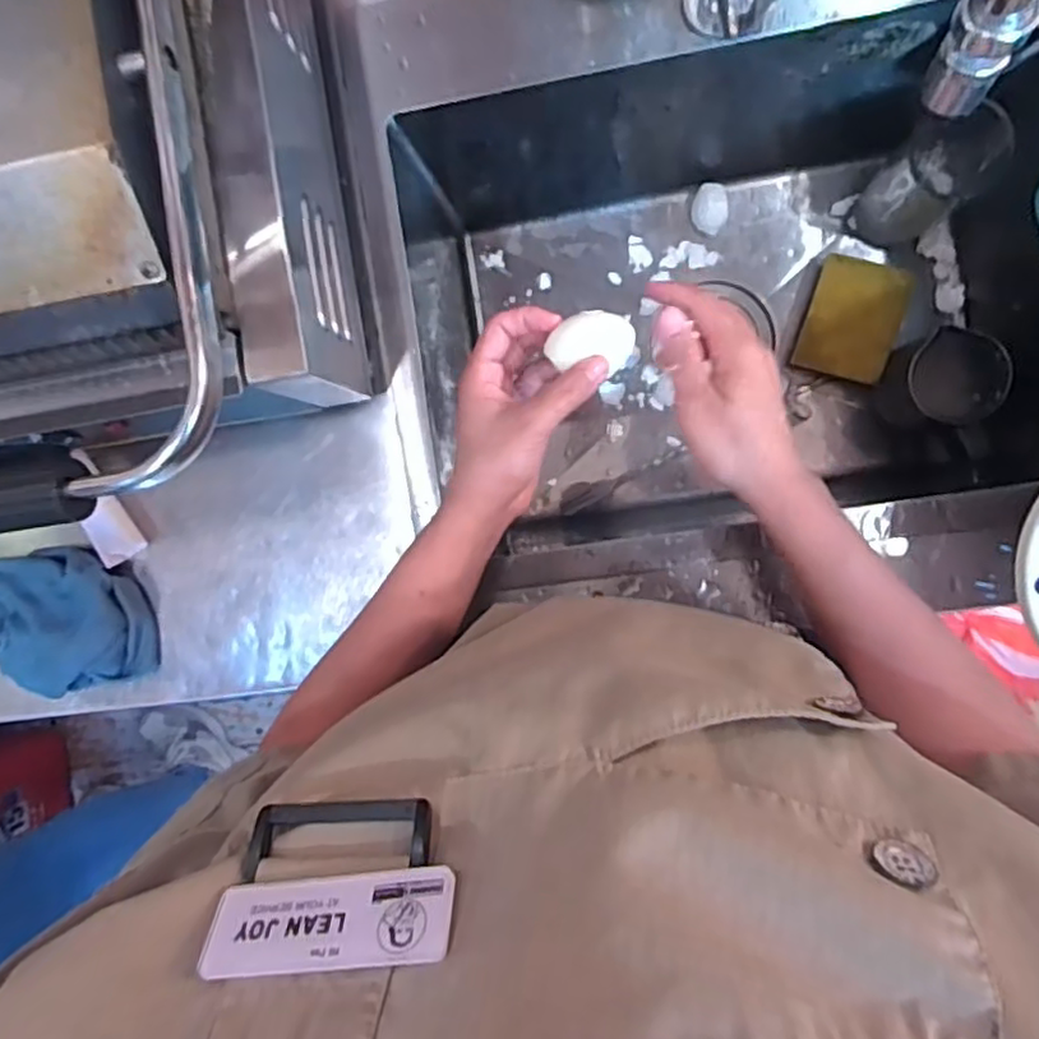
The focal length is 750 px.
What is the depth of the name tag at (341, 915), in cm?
21.9
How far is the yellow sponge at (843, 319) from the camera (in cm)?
65.3
